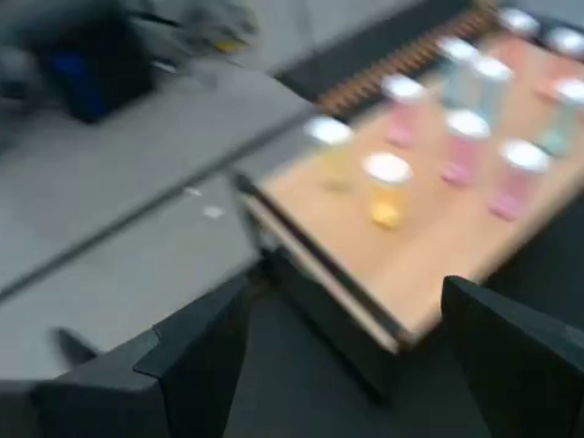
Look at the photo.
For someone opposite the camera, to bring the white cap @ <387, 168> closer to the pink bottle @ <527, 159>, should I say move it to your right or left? left
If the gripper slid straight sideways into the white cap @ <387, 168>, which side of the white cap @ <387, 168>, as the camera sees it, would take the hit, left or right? left
